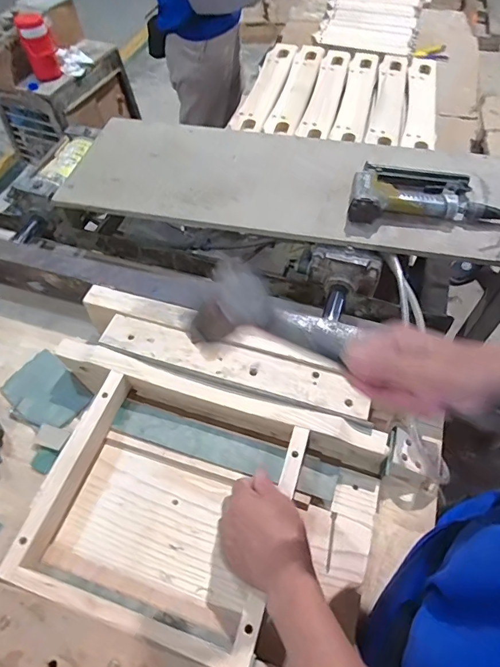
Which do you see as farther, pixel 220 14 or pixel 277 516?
pixel 220 14

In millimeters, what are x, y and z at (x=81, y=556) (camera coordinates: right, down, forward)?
(-204, 269, 526)

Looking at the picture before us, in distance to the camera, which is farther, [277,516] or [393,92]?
[393,92]

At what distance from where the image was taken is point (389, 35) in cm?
138.5

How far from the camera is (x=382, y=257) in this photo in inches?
27.68

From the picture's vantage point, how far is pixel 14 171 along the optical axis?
2.334 m

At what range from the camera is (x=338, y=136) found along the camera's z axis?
982 mm

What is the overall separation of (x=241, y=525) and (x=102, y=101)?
2264 mm

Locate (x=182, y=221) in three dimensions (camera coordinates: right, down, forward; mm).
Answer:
(-117, -193, 750)

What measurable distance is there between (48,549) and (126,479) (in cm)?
11.7

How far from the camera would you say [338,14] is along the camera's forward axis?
150.0 centimetres

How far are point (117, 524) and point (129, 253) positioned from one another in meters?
0.508

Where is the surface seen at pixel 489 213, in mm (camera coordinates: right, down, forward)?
(380, -191, 691)

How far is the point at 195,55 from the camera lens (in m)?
1.507

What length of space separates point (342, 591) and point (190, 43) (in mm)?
1646

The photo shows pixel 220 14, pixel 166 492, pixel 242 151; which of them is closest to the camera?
pixel 166 492

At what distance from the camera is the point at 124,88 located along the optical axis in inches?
83.90

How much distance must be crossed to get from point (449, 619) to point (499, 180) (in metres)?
0.727

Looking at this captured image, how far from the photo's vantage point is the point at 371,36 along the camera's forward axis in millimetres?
1382

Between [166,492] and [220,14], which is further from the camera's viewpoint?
[220,14]

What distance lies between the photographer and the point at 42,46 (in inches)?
71.10

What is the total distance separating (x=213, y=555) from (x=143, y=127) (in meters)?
0.835

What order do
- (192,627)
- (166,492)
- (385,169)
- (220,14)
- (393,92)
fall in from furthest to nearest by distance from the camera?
(220,14) > (393,92) > (385,169) > (166,492) > (192,627)
